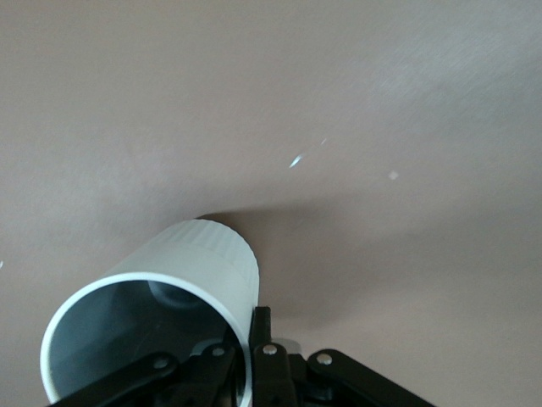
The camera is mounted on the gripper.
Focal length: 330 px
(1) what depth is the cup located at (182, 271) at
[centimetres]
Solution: 13.2 centimetres
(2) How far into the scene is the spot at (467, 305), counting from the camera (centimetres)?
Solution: 20.3 centimetres
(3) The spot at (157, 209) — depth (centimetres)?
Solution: 21.9 centimetres
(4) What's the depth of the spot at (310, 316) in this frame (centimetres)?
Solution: 22.0 centimetres
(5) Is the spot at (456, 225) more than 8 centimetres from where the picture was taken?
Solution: yes
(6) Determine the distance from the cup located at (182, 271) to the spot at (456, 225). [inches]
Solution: 6.3 inches
